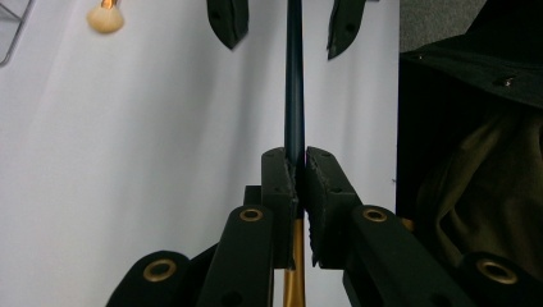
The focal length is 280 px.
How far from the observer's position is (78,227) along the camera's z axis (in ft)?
0.644

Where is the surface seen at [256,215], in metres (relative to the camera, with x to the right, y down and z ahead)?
(-0.004, 0.015, 0.068)

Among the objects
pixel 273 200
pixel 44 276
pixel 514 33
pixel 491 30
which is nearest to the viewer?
pixel 273 200

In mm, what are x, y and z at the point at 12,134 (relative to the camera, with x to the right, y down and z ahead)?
(-200, -15, 213)

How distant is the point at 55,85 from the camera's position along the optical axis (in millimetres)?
221

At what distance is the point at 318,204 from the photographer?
0.262 feet

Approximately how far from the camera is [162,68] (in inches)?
8.67

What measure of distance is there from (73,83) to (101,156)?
0.068m

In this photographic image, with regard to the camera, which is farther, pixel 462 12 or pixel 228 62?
pixel 462 12

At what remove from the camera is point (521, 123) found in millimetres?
252

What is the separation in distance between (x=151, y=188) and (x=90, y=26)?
0.496ft

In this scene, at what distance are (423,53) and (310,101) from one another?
23.7cm

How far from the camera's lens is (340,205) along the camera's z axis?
74 mm

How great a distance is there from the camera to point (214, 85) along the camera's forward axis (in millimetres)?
216

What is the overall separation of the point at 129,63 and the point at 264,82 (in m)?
0.110

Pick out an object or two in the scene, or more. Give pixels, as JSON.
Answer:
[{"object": "slim dark-blue brush handle", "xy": [293, 77]}]

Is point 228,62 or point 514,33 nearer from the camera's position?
point 228,62

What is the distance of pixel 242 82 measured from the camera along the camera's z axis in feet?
0.706
